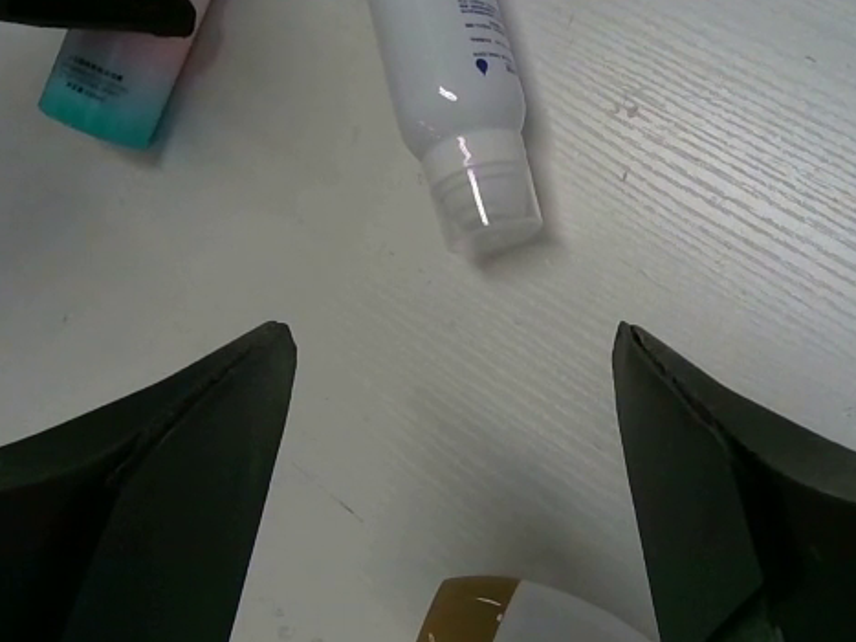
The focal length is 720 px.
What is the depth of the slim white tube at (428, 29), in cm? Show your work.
Physical span ≈ 4.2 cm
Endpoints: (379, 42), (501, 11)
Apparent span = √((501 - 379)² + (42 - 11)²) = 126 px
Distance = focal length · physical span / apparent span = 720 · 4.2 / 126 = 24.0 cm
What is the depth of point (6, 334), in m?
0.349
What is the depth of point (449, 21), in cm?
22.9
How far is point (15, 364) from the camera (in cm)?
34.4
